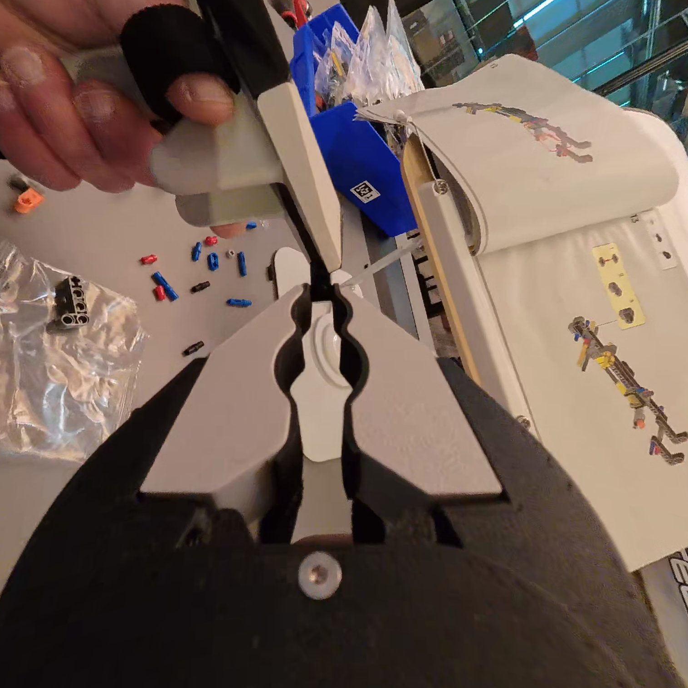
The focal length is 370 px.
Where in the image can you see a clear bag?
(20, 358)

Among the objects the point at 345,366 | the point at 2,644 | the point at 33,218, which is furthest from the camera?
the point at 33,218

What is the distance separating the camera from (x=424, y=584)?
0.169 ft

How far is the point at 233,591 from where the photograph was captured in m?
0.049

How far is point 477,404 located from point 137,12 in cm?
15.2

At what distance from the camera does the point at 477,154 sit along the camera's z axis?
0.290 meters

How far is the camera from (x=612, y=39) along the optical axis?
187.74 inches

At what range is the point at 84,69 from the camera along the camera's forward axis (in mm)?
126

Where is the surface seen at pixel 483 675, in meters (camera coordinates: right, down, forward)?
(0.015, 0.037, 0.045)

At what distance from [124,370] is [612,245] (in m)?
0.396

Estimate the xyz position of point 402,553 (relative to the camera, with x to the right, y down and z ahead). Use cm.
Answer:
(0.8, 2.9, 5.4)

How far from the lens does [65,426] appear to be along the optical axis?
19.3cm

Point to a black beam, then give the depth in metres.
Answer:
[74, 301], 0.204 metres

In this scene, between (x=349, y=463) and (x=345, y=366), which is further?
(x=345, y=366)

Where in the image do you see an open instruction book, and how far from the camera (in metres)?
(594, 311), 0.311 metres

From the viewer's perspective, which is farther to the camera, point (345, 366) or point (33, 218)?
point (33, 218)

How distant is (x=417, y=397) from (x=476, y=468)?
0.064ft

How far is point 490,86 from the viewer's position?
0.359 metres

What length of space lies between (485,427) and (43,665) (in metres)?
0.076

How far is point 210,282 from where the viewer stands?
0.301 meters
